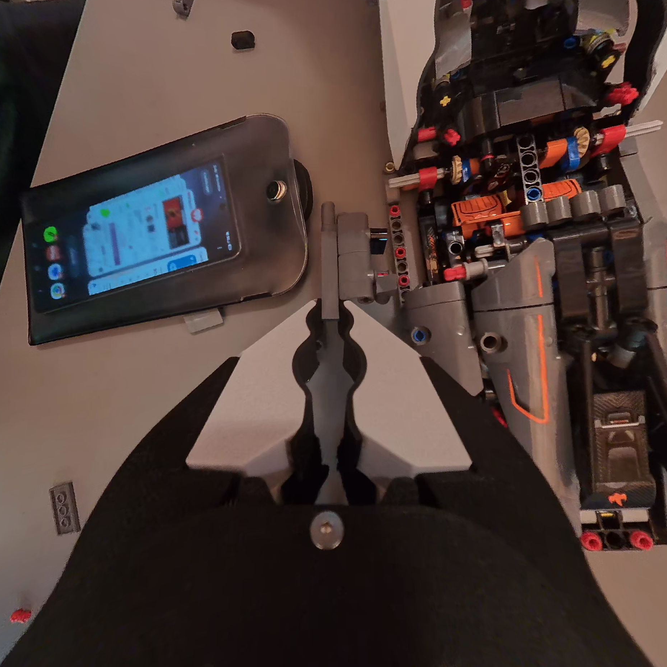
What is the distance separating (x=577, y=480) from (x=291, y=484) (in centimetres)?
13.5

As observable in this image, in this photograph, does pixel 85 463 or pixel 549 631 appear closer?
pixel 549 631

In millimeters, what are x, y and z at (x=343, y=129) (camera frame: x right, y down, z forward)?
(6, -127, 178)

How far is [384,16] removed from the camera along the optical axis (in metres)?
0.110

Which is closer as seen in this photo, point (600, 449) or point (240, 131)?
point (600, 449)

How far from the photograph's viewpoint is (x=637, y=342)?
92mm

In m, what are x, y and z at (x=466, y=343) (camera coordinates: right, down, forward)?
(0.053, 0.004, 0.115)

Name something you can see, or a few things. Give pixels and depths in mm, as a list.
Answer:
- grey plate [64,507]: 194 mm
- grey panel sub-assembly [353,253]: 134 mm
- dark case [142,231]: 180 mm
- red pin [20,615]: 194 mm

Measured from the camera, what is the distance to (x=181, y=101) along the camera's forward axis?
198mm

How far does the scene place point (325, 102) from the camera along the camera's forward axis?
0.592 ft

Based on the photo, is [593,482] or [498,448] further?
[593,482]

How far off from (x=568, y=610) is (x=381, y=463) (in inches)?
1.42

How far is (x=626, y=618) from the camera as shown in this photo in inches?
5.64

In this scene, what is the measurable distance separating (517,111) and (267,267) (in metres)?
0.135

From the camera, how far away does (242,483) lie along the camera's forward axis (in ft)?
0.197

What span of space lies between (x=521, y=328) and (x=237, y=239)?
14.8cm

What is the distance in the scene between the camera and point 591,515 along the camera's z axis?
114 millimetres

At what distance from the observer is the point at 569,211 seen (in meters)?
0.105
